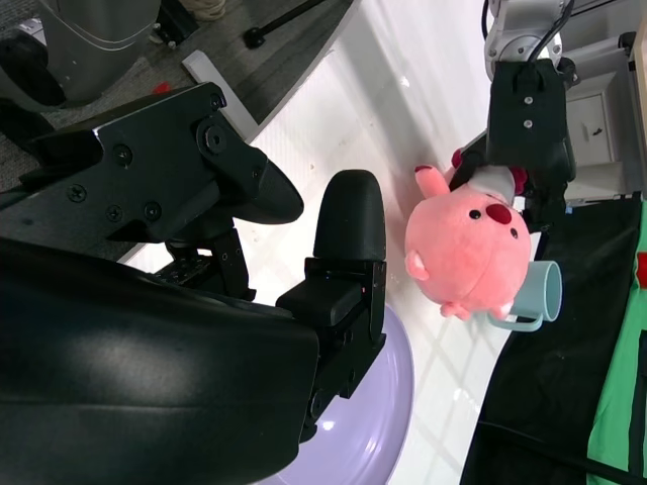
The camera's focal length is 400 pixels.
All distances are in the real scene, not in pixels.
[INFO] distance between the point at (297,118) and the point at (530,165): 0.192 m
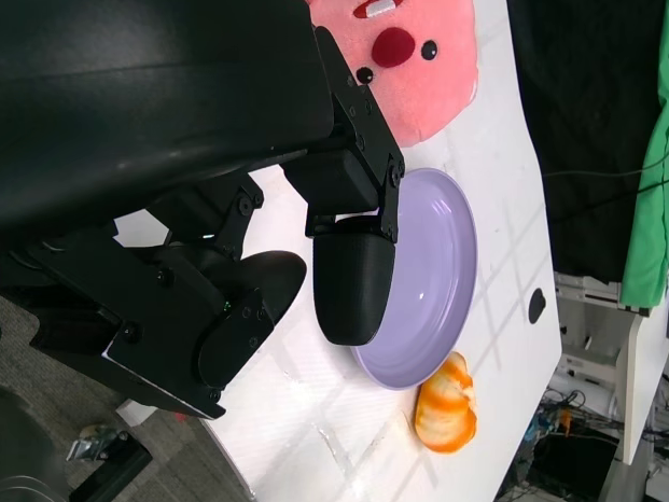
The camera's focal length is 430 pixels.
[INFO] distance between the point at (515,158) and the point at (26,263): 0.585 m
